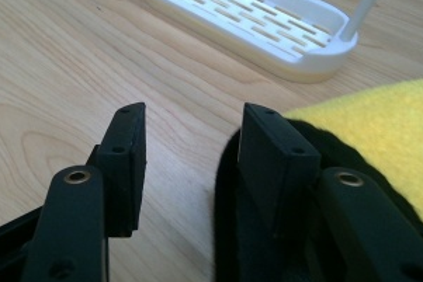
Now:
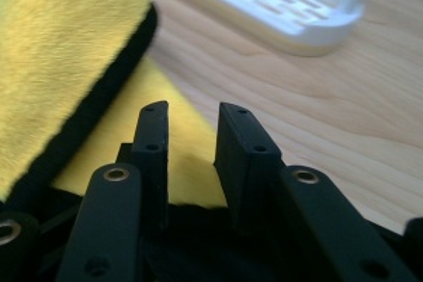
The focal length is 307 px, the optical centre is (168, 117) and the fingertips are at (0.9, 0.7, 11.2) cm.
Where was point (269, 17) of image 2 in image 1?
[267, 45]
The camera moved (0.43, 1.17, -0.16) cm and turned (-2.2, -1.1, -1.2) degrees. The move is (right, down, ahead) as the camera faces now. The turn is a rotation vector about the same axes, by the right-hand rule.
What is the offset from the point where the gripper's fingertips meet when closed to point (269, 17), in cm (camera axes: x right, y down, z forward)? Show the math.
Same point in image 1: (267, 45)
Lens distortion: small
Corrected for the turn = (267, 45) rotated by (2.2, 1.1, 1.2) degrees = (276, 34)
Disparity in y = 34 - 17 = 17 px
Pixels from centre = 34 - 117 = -83 px
Depth = (focal length * move down - pixels from centre * move ahead) / disparity = (307 * 1.17 - (-83) * (-0.16)) / 17 = (359.19 - 13.28) / 17 = 345.91 / 17 = 20.3 cm
Right of the camera = (x - centre x) * depth / focal length = (269 - 168) * 20.3 / 307 = 6.7 cm
Down from the camera = (y - centre y) * depth / focal length = (17 - 117) * 20.3 / 307 = -6.6 cm
From the fingertips = (right, down, depth) - fingertips = (6.7, -6.6, 20.3) - (0.9, 0.7, 11.2) = (5.8, -7.3, 9.1) cm
Between the fingers? no
